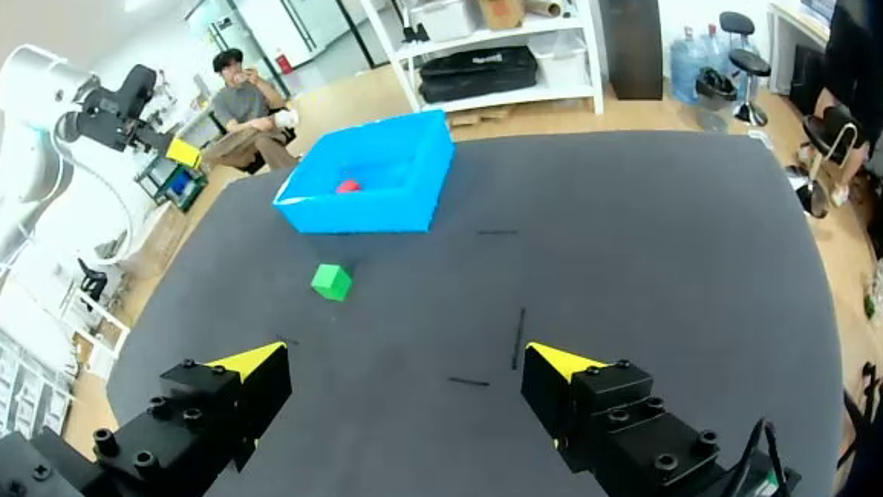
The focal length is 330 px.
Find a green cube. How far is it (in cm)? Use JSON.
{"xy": [331, 282], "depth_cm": 35.1}
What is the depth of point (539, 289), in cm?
28.4
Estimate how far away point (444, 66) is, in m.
1.783
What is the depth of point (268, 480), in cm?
23.6
